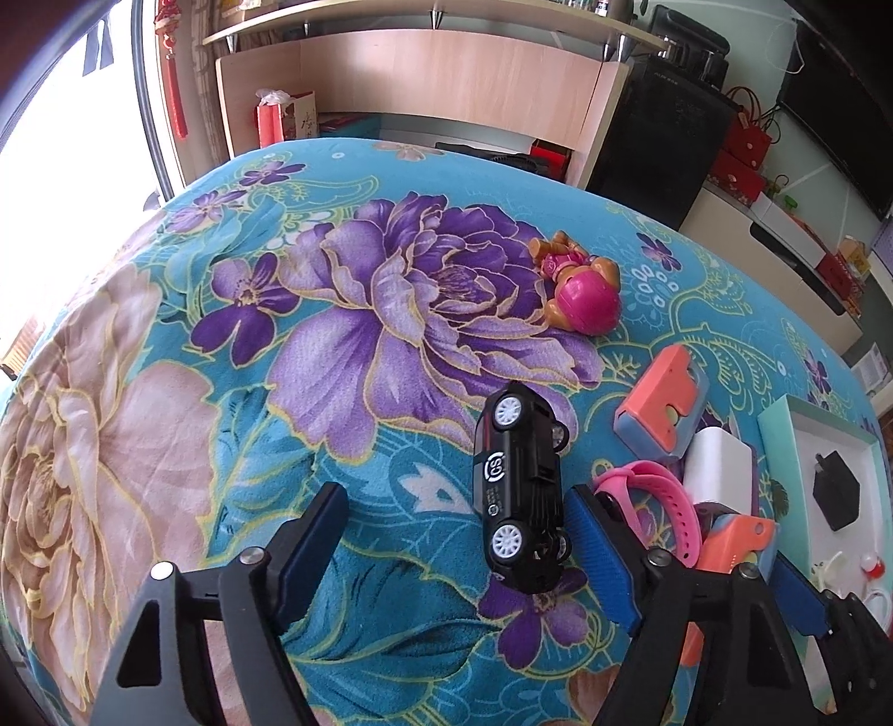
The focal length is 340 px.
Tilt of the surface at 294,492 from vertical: 90°
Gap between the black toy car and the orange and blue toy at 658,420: 42 millimeters
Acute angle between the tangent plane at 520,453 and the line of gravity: 84°
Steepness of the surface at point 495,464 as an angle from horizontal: 58°
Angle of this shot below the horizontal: 54°
